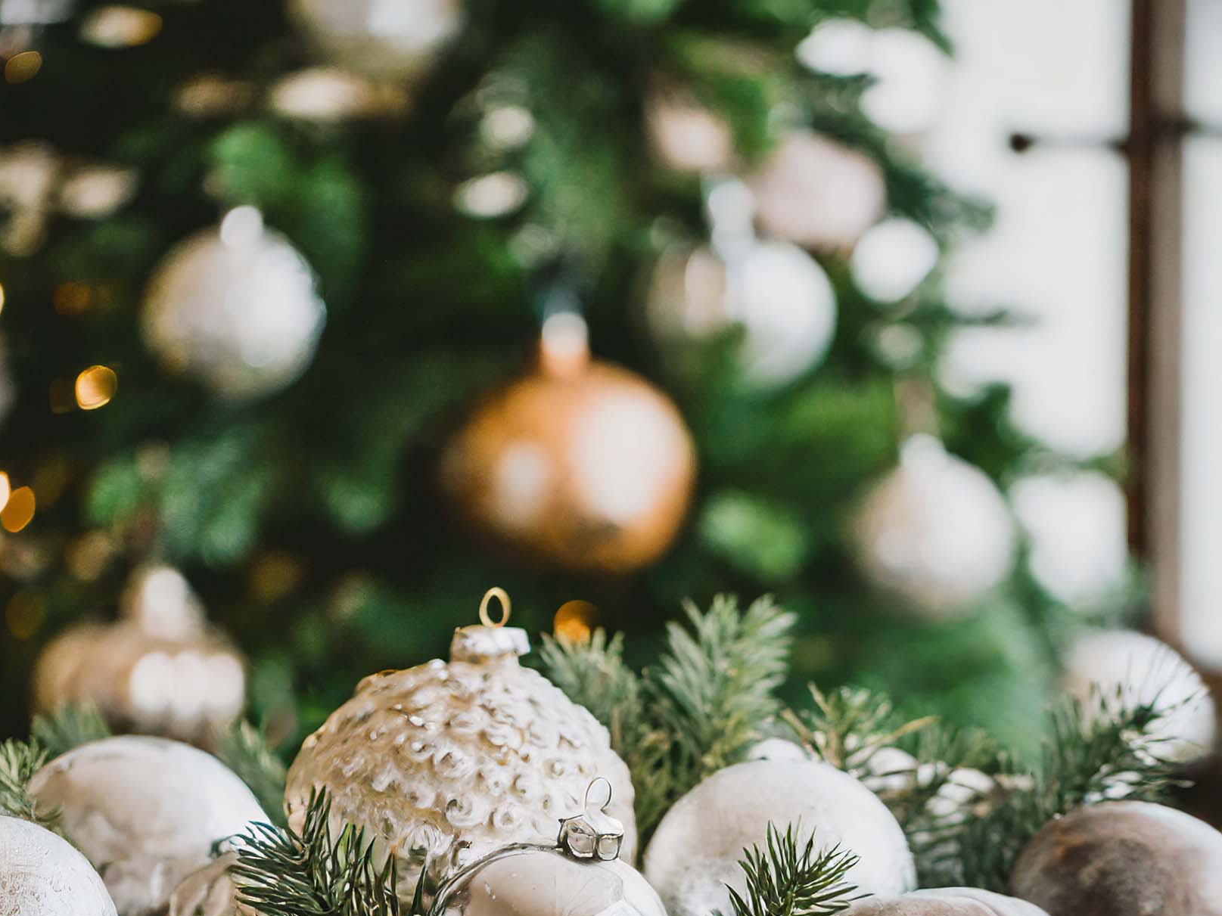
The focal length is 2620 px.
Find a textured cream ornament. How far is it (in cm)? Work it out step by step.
Pixel: (460, 758)
Edge pixels: (287, 780), (605, 743)
Apparent size = sqrt((605 - 287)^2 + (780 - 743)^2) = 320 px
Actual size: about 8.2 cm
Distance = focal length * actual size / apparent size = 2620 * 8.2 / 320 = 67.1 cm
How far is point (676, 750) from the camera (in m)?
0.79
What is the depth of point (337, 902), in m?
0.62
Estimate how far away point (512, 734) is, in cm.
67.3
